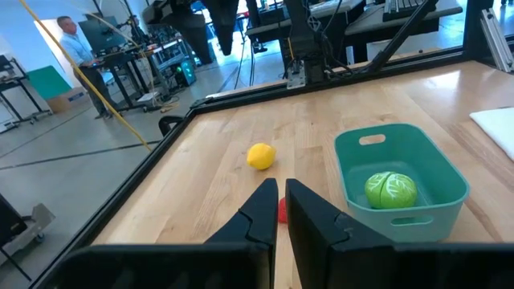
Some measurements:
<question>If a scanner bar swept this photo starting at its right side, which would it pass over later, the yellow lemon or the round light-green produce?</question>
<answer>The yellow lemon.</answer>
<question>Would the round light-green produce have to move rightward in the picture to reach its centre?</question>
<answer>No.</answer>
<question>Suppose someone stood far beyond both objects, looking straight back toward the camera. Which would be farther from them, the round light-green produce or the yellow lemon?</question>
<answer>The round light-green produce.</answer>
<question>Pulled directly away from the camera, would the yellow lemon lead the way ahead of the round light-green produce?</question>
<answer>Yes.</answer>
